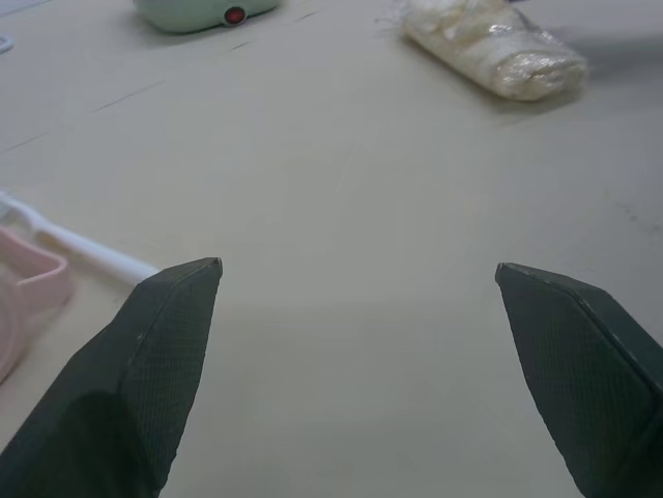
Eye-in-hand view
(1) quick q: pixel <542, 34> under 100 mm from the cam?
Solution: Nope.
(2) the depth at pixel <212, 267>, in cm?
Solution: 9.4 cm.
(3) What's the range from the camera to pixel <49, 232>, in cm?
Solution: 21.5 cm.
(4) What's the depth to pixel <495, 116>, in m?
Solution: 0.258 m.
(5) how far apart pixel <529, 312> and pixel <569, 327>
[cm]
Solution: 1.4 cm.
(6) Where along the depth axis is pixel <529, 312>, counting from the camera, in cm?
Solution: 8.6 cm.
